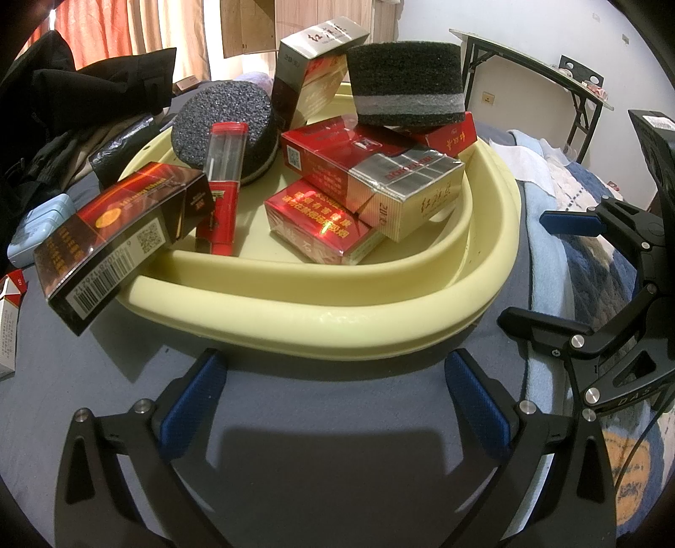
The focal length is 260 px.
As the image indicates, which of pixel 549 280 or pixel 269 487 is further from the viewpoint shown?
pixel 549 280

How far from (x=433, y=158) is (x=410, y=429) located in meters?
0.13

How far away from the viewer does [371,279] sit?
9.5 cm

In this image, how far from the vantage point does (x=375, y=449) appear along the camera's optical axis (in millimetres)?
92

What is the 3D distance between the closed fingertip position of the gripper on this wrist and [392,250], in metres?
0.06

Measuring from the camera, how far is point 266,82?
15.2 cm

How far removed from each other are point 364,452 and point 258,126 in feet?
0.58

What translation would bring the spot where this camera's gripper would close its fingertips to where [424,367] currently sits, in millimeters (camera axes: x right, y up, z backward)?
(42, -6, 18)

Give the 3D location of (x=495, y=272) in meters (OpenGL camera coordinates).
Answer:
(0.066, 0.003, -0.092)

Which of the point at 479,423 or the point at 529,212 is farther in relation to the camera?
the point at 529,212

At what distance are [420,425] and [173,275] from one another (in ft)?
0.42

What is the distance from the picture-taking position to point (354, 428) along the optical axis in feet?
0.32

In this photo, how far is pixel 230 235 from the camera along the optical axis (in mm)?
125

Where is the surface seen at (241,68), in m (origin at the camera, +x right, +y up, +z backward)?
(-0.872, 1.958, -1.661)

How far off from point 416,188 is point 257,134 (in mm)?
96

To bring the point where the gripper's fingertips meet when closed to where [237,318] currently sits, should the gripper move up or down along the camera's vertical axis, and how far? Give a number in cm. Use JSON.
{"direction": "up", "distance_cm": 2.3}

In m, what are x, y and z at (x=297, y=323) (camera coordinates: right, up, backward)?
(-0.012, -0.013, -0.077)

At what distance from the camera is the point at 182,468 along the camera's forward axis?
79 mm

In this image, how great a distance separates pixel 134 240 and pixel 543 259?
24.1cm

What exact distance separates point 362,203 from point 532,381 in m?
0.13

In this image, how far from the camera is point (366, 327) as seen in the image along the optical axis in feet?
0.25

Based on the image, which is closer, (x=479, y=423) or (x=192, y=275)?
(x=479, y=423)

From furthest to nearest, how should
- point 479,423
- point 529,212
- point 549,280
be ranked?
point 529,212 → point 549,280 → point 479,423

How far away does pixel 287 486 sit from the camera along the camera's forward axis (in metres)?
0.08

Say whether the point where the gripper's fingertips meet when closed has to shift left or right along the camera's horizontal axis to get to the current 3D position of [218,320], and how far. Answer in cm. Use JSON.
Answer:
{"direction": "left", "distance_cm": 3.8}

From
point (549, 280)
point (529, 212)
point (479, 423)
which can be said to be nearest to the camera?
point (479, 423)

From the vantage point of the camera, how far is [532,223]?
0.17 metres
